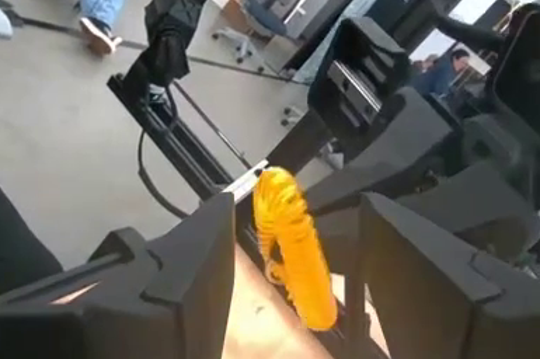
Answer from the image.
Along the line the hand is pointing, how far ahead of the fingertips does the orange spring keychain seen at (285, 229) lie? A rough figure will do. 2 cm
